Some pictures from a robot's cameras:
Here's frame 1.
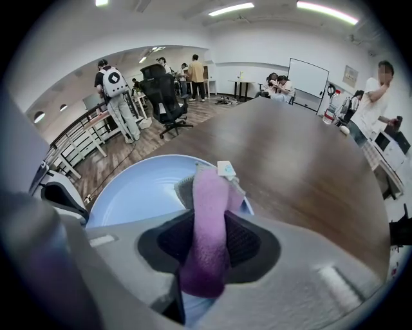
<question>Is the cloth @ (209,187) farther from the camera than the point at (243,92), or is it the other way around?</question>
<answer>The point at (243,92)</answer>
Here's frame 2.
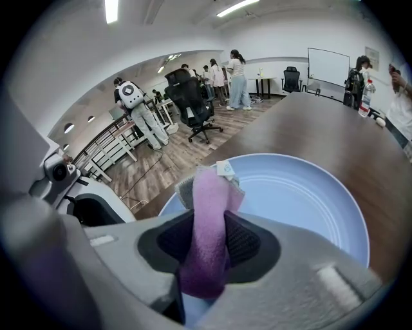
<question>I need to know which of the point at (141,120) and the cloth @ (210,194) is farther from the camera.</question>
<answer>The point at (141,120)</answer>
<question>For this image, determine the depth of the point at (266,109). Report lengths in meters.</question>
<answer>2.292 m</answer>
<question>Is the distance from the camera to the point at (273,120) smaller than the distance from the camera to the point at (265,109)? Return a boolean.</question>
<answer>True</answer>
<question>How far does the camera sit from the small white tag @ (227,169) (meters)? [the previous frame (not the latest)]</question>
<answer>0.116 m</answer>
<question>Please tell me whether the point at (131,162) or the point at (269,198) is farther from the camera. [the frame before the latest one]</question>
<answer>The point at (131,162)</answer>
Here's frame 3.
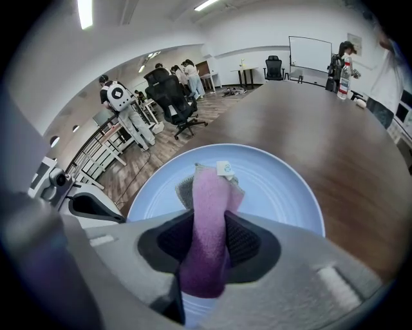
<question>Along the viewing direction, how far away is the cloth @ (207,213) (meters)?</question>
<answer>0.090 m</answer>
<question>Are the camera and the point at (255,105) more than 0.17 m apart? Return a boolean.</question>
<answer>True</answer>
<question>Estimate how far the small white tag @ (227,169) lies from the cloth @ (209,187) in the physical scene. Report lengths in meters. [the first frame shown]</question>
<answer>0.031 m</answer>
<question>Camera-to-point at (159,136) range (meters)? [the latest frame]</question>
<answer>2.220 m</answer>
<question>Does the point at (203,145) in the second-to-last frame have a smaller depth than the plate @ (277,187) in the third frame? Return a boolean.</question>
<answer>False</answer>
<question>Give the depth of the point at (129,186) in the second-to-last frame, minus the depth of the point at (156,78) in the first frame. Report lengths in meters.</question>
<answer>0.518 m</answer>
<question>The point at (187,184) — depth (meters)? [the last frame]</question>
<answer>0.122 m</answer>
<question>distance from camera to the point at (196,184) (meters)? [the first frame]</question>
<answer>0.111 m</answer>
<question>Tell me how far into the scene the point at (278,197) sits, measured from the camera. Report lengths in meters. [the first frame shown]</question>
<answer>0.132 m</answer>
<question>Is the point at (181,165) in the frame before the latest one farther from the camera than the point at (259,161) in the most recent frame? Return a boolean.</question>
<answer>True</answer>
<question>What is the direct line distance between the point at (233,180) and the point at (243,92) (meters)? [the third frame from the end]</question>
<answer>4.732 m</answer>
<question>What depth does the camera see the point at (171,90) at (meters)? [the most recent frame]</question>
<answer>1.089 m</answer>
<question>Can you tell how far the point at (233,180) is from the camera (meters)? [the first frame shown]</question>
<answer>0.114 m</answer>
